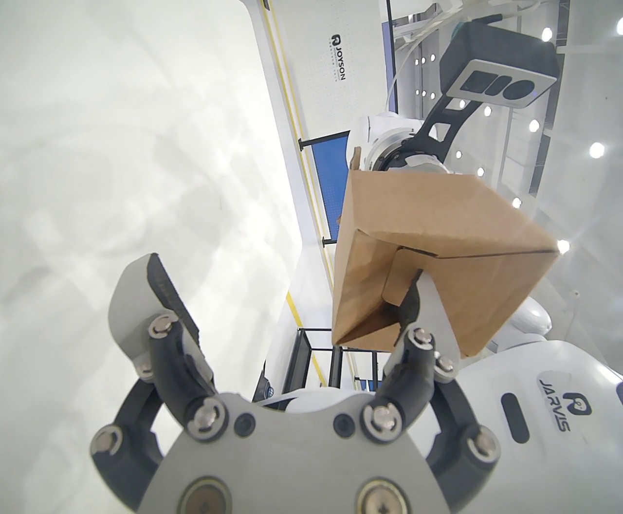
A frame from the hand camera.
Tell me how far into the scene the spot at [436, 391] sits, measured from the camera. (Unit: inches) 3.0 inches.
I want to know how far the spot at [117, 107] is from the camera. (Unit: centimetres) 19.6 centimetres.
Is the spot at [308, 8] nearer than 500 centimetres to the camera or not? Yes.
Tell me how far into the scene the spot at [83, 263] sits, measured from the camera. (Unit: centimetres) 16.5 centimetres.
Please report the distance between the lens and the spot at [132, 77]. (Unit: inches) 8.3 inches.
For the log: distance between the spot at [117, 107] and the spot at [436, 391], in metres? 0.300 metres.
